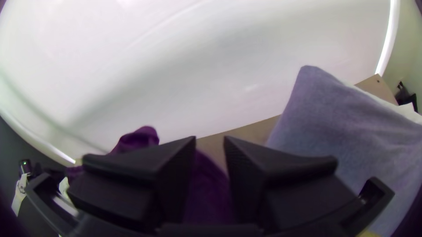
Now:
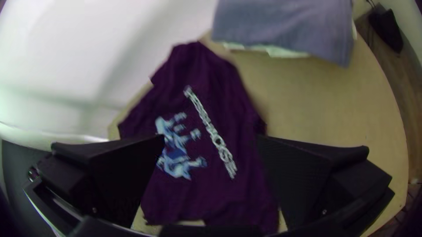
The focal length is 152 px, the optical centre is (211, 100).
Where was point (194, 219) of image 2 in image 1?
out of view
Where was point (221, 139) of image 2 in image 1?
out of view
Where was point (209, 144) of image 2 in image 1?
out of view
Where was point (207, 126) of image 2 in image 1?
out of view
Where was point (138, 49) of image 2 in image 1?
[121, 103]
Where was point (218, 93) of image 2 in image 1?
out of view
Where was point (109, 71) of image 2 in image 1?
[82, 112]
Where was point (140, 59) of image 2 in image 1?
[123, 116]
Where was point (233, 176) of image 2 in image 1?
out of view
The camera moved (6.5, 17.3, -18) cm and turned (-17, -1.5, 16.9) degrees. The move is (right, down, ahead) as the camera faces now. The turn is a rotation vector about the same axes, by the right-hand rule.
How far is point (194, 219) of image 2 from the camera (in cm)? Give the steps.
In image 1: out of view, so can't triangulate
Depth ≈ 34.3 cm
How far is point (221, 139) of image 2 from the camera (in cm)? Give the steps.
In image 1: out of view, so can't triangulate
Depth ≈ 35.7 cm
